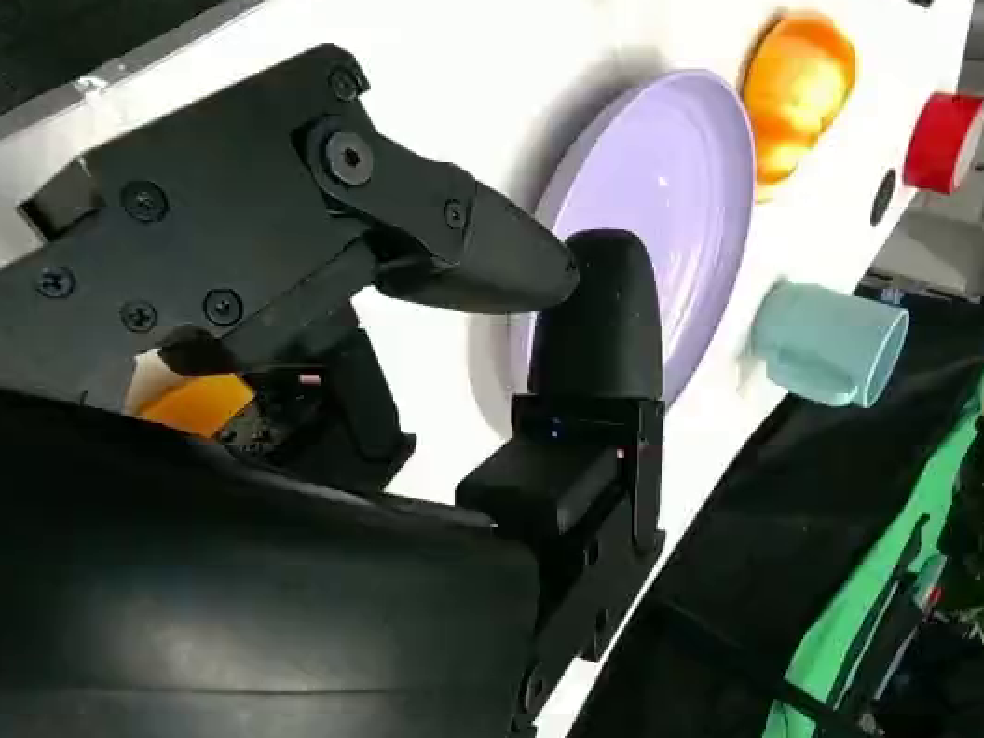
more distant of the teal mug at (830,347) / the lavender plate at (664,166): teal mug
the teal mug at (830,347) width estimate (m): 0.112
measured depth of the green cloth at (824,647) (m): 0.925
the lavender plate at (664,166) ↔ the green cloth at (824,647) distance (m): 0.771
